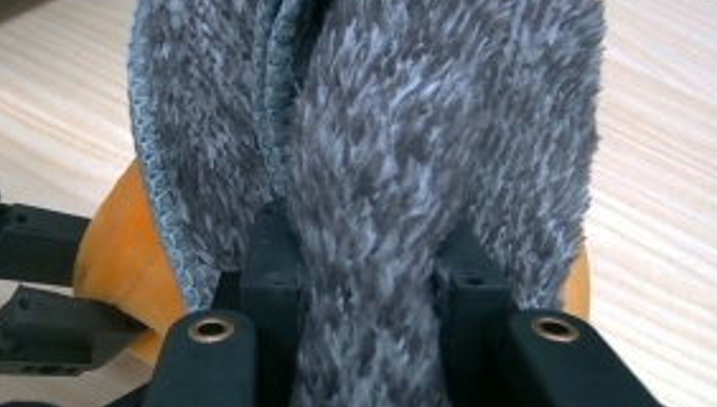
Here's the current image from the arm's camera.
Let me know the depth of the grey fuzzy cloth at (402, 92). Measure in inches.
3.2 in
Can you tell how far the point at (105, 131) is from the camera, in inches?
9.0 in
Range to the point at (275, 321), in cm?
7.4 cm
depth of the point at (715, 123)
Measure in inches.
12.7 in
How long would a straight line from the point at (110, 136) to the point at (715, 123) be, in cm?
31.7 cm
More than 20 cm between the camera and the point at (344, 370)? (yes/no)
No
